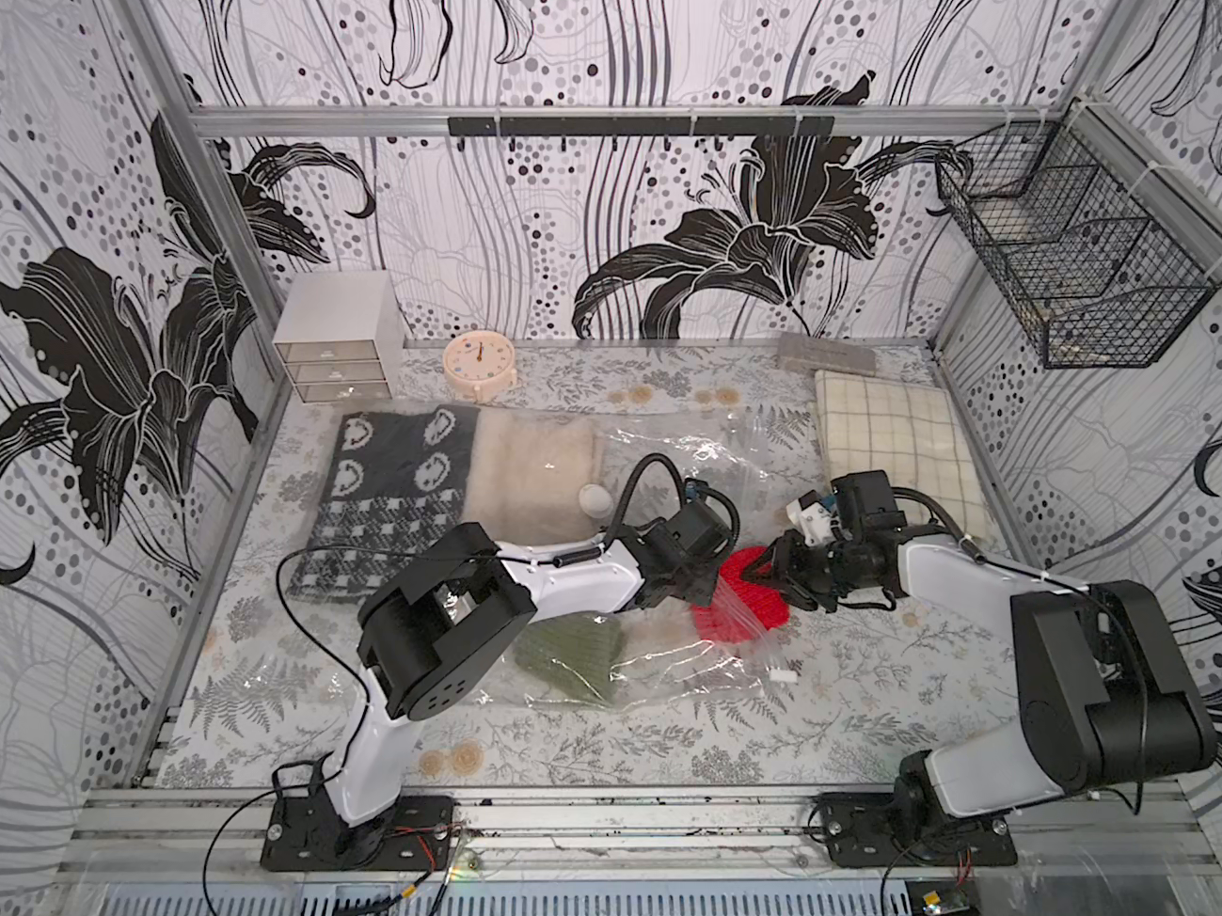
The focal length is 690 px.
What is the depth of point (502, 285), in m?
1.183
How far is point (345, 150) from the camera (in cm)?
98.4
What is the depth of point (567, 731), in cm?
82.2
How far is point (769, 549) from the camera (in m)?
0.871
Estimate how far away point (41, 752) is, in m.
0.722
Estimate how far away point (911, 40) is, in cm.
88.1
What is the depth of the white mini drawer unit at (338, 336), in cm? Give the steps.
Physical size ≈ 21.5 cm
Opposite edges: (336, 272), (341, 401)
Size in pixels = √((341 - 336)² + (401 - 272)²) = 129 px
Distance = focal length · physical size / size in pixels = 690 · 21.5 / 129 = 115.0 cm
